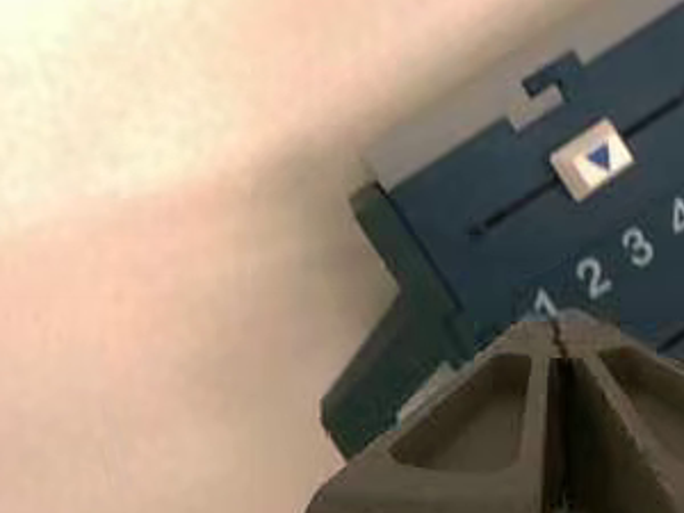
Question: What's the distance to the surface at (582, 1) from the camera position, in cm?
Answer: About 34 cm.

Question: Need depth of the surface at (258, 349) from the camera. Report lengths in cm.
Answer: About 35 cm.

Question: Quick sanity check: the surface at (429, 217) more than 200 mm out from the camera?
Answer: Yes.

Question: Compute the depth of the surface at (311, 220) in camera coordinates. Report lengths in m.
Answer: About 0.35 m.

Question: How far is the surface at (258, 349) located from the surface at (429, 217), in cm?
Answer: About 11 cm.

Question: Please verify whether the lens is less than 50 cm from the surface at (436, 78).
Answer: Yes.

